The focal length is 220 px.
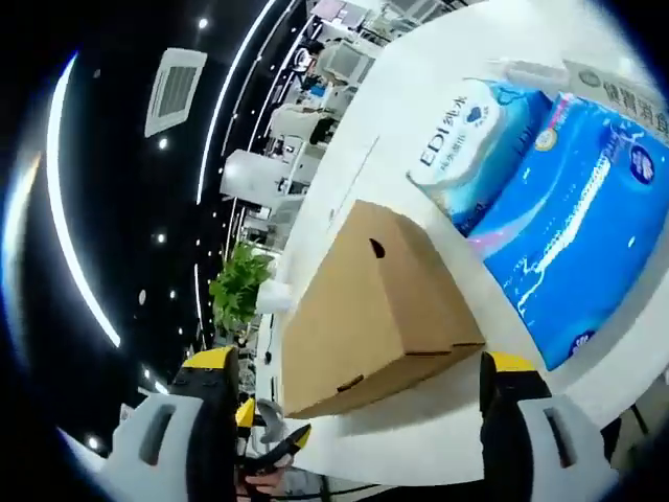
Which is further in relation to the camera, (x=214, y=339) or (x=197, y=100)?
(x=214, y=339)

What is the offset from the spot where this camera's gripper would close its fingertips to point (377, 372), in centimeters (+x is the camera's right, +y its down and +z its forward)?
(0.4, 1.4, -1.0)

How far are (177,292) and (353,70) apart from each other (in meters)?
5.164

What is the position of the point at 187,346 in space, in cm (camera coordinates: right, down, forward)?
(-433.5, 242.0, 426.5)

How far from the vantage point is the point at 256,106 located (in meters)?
4.466

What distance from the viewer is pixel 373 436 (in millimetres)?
211

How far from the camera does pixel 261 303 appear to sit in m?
0.792

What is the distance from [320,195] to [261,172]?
5132 millimetres

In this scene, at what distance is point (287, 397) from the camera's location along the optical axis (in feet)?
0.836

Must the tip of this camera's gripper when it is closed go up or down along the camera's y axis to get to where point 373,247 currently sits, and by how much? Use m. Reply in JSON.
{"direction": "up", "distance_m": 0.061}

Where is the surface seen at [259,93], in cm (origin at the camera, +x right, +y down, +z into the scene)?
(-238.6, -420.5, 422.4)

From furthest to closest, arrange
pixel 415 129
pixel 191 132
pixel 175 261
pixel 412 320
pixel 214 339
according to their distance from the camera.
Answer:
1. pixel 214 339
2. pixel 175 261
3. pixel 191 132
4. pixel 415 129
5. pixel 412 320

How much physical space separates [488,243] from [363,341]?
9.9 centimetres

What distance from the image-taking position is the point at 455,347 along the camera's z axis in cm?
12.3

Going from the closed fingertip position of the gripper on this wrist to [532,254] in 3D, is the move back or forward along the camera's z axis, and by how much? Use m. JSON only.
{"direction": "back", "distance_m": 0.045}

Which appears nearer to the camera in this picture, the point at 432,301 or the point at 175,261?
the point at 432,301

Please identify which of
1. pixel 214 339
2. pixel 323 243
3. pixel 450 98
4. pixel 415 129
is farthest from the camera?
pixel 214 339

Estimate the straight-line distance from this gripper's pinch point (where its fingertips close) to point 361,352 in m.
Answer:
0.012

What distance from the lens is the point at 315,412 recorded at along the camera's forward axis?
0.224 metres

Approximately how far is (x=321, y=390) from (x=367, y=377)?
7.8 centimetres

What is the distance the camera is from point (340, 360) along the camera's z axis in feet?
0.510

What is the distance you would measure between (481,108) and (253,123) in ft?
21.286

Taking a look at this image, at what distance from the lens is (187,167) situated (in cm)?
291.5

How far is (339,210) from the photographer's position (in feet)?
1.830

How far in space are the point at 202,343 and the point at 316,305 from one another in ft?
22.206

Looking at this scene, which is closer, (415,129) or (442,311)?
(442,311)

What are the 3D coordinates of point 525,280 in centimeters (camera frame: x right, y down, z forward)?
(8.6, 1.3, 8.4)
